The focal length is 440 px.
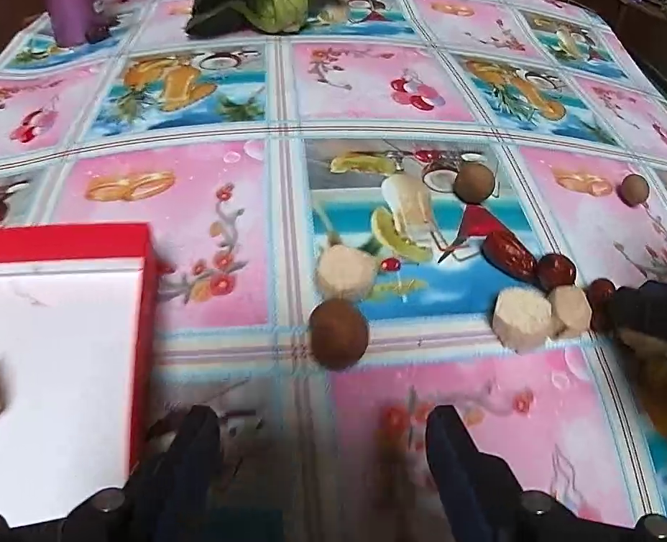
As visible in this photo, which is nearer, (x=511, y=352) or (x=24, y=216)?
(x=511, y=352)

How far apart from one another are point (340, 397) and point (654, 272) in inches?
8.14

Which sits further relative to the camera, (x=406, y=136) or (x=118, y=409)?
(x=406, y=136)

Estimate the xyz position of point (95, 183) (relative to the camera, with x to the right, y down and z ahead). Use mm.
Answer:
(-133, -52, 221)

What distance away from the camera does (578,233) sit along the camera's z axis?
227 mm

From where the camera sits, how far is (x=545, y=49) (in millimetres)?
403

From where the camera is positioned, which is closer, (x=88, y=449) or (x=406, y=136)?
(x=88, y=449)

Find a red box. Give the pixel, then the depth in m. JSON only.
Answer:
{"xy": [142, 335], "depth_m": 0.146}

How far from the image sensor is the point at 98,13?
0.340 metres

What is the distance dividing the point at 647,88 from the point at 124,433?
0.600 m

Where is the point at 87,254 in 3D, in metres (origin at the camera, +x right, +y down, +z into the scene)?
(-0.107, -0.009, 0.172)

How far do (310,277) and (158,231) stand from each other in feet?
0.258

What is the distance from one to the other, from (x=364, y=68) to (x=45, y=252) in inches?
10.14

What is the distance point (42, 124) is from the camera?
258 mm

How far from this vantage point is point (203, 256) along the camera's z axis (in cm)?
19.5

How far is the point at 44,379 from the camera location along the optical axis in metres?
0.145

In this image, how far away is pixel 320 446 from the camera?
14.7 cm

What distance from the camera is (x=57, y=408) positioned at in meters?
0.138
